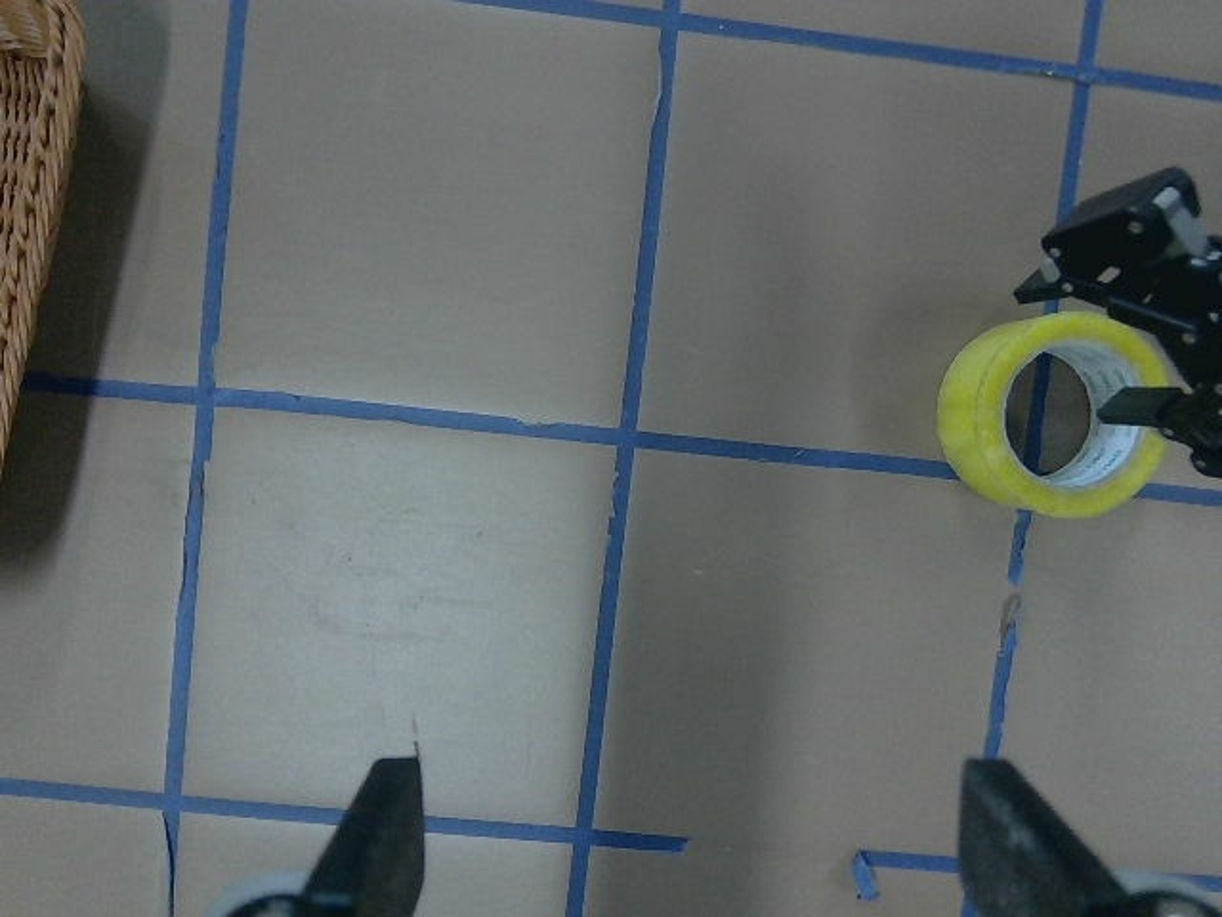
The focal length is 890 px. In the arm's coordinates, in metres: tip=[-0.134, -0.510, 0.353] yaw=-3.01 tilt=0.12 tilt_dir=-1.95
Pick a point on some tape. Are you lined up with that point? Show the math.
Tape: pixel (1117, 457)
Going straight down, the gripper lands at: (608, 553)
Error right in the image ≈ 0.283 m
Error up in the image ≈ 0.050 m
Image right, in the arm's axes = (cos(yaw), sin(yaw)) = (cos(-3.01), sin(-3.01)) = (-0.991, -0.131)
Image up, in the arm's axes = (-sin(yaw), cos(yaw)) = (0.131, -0.991)
Move = error right · image right + error up · image up = 0.283 · (-0.991, -0.131) + 0.050 · (0.131, -0.991) = (-0.274, -0.087) m
Goal = tip + move = (-0.134, -0.510) + (-0.274, -0.087) = (-0.408, -0.597) m
Distance to move = √((-0.274)² + (-0.087)²) = 0.287 m
Lined up (within 0.02 m)? 0.287 ≥ 0.02, so no
